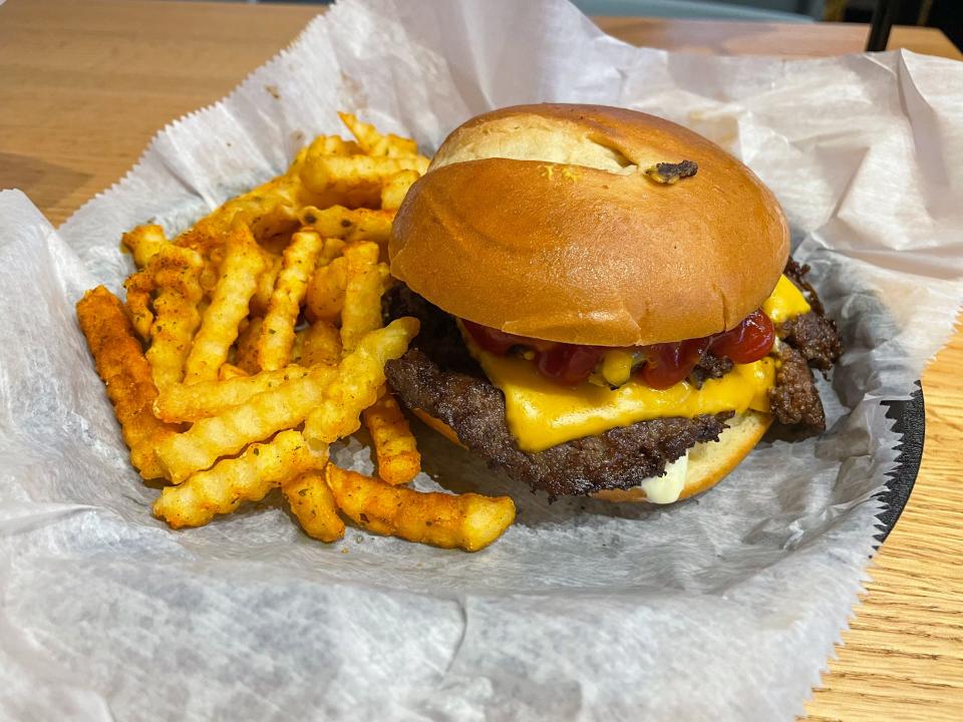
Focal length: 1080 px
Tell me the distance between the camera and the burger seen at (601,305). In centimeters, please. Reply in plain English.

It's about 26.8 cm away.

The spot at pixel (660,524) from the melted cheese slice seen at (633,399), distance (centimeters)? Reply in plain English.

About 4.3 cm.

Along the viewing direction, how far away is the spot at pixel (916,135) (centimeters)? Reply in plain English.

I'd say 35.1 cm.

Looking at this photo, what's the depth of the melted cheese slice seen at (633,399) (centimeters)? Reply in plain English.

Looks like 28.6 cm.

